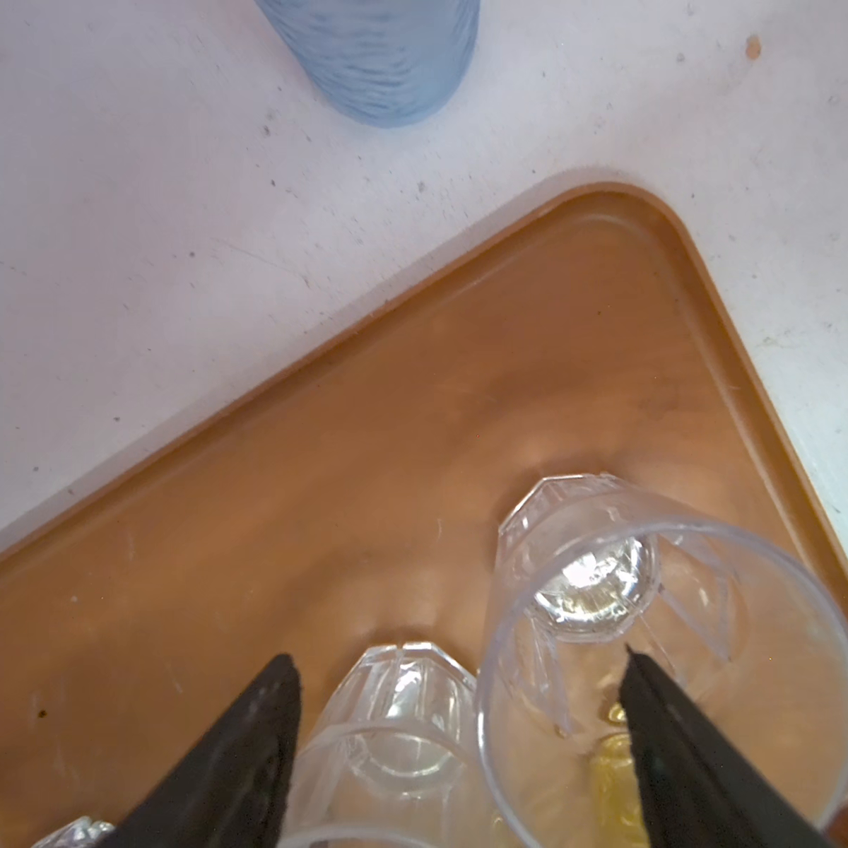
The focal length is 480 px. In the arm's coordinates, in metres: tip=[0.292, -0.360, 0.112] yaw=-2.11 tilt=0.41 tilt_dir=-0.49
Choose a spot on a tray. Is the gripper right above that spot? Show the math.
Tray: pixel (292, 478)
Going straight down, the gripper lands at: (461, 537)
Error right in the image ≈ -0.069 m
Error up in the image ≈ 0.023 m
Image right, in the arm's axes = (cos(yaw), sin(yaw)) = (cos(-2.11), sin(-2.11)) = (-0.513, -0.858)
Image up, in the arm's axes = (-sin(yaw), cos(yaw)) = (0.858, -0.513)
Move = error right · image right + error up · image up = -0.069 · (-0.513, -0.858) + 0.023 · (0.858, -0.513) = (0.055, 0.047) m
New position = tip + move = (0.292, -0.360) + (0.055, 0.047) = (0.347, -0.313) m
Length of the move = √(0.055² + 0.047²) = 0.072 m
Lined up (within 0.02 m)? 0.072 ≥ 0.02, so no
